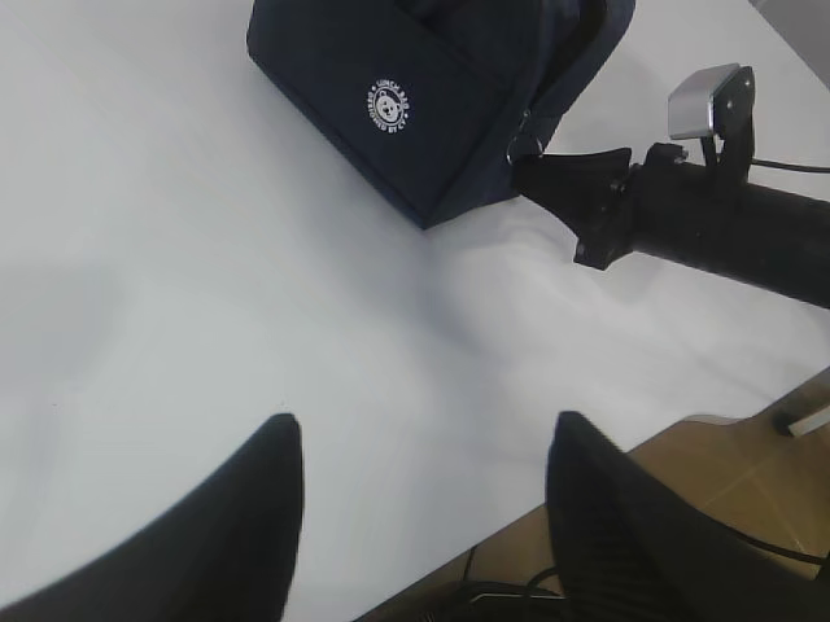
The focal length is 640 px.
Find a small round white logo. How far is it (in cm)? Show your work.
Pixel: (387, 103)
Edge pixels: (388, 80), (388, 132)
Apparent size = 132 - 80 = 52 px
Actual size ≈ 3.4 cm
Distance from the camera = focal length * actual size / apparent size = 640 * 3.4 / 52 = 41.8 cm
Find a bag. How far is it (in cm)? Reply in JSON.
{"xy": [433, 93], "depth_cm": 37.5}
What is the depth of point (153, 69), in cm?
48.1
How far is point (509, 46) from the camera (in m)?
0.33
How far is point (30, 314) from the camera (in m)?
0.38
